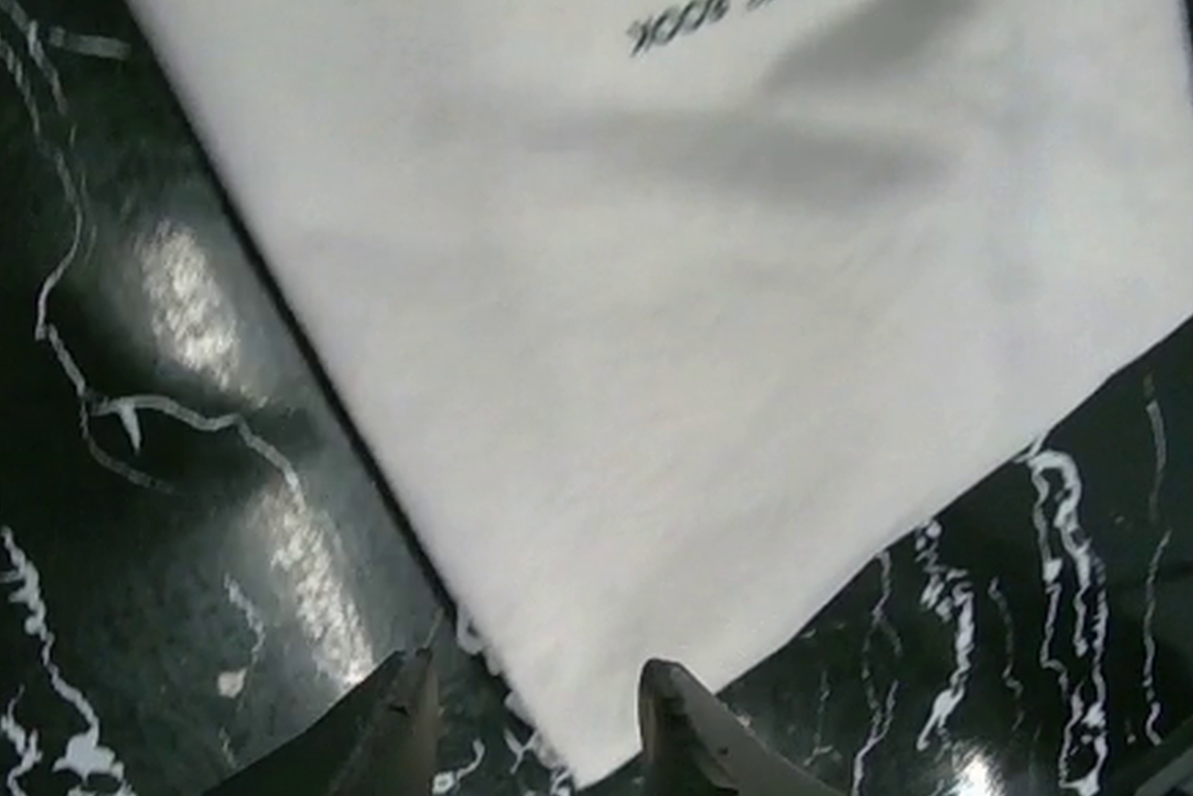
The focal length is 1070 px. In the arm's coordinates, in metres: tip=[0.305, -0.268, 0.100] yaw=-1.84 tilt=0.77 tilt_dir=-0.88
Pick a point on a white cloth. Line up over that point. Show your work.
White cloth: at (696, 225)
Spot straight below the gripper: (337, 542)
Offset right in the image ~ 0.075 m
Offset up in the image ~ 0.065 m
Image right, in the arm's axes = (cos(yaw), sin(yaw)) = (cos(-1.84), sin(-1.84)) = (-0.266, -0.964)
Image up, in the arm's axes = (-sin(yaw), cos(yaw)) = (0.964, -0.266)
Move = offset right * image right + offset up * image up = 0.075 * (-0.266, -0.964) + 0.065 * (0.964, -0.266) = (0.043, -0.090) m
New position = tip + move = (0.305, -0.268) + (0.043, -0.090) = (0.348, -0.358) m
Distance to move = sqrt(0.043**2 + (-0.090)**2) = 0.100 m
Lined up to begin with (within 0.02 m)? 0.100 >= 0.02, so no
